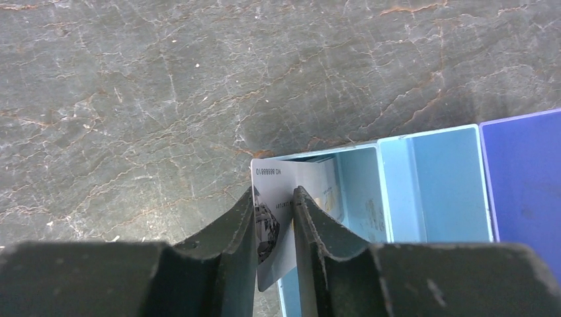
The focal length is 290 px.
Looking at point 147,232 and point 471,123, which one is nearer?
point 147,232

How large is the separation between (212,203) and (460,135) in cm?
19.5

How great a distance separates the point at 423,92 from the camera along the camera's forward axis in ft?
0.865

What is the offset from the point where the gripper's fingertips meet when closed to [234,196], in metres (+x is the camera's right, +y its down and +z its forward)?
(-0.035, 0.014, 0.088)

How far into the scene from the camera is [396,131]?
10.23 inches

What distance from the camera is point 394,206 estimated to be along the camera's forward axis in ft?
0.837

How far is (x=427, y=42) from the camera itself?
264mm

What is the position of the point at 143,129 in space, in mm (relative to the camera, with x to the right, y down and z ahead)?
(-107, -24, 225)

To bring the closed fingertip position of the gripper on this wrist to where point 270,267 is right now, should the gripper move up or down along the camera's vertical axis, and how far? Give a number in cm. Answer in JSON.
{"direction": "down", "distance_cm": 2.9}

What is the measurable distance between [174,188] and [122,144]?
0.052 m

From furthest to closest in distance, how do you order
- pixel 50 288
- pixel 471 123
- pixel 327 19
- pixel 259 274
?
pixel 471 123
pixel 327 19
pixel 259 274
pixel 50 288

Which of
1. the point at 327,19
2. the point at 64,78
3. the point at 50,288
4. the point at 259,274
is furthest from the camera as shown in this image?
the point at 327,19

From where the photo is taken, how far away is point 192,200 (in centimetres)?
23.2

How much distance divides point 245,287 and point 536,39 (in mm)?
369

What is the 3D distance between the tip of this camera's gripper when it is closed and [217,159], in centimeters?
10.0

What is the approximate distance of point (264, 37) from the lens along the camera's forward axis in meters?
0.240

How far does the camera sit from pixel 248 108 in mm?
238

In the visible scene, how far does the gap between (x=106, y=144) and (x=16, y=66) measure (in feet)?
0.275

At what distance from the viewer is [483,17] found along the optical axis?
0.898ft

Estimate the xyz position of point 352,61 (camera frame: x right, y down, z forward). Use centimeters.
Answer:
(6.5, -8.7, 25.3)

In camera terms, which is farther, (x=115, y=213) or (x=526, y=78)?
(x=526, y=78)

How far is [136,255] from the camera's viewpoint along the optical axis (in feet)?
0.111

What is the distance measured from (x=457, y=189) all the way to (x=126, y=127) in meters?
0.260

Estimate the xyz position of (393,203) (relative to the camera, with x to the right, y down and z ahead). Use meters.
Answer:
(0.103, 0.040, 0.255)

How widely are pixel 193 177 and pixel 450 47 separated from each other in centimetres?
26.4

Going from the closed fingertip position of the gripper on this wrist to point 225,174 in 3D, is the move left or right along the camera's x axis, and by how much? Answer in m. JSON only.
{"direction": "left", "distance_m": 0.043}
